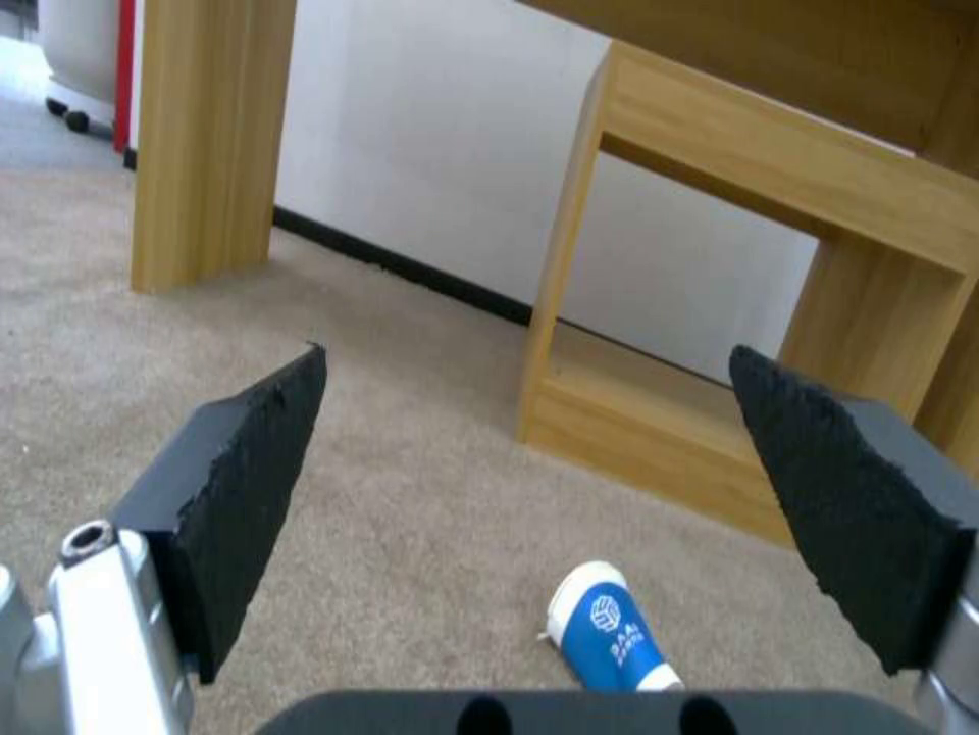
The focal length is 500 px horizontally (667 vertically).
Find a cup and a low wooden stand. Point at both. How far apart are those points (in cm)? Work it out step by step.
Cup: pixel (607, 627), depth ≈ 46.7 cm
Low wooden stand: pixel (734, 305), depth ≈ 140.4 cm
Difference across the image ≈ 66.4 cm
Depth difference = 140.4 - 46.7 = 93.7 cm
Straight-line distance = sqrt(difference across the image^2 + depth difference^2) = sqrt(66.4^2 + 93.7^2) = 114.8 cm
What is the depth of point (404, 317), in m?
1.216
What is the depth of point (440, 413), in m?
0.875
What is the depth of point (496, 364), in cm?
115.1
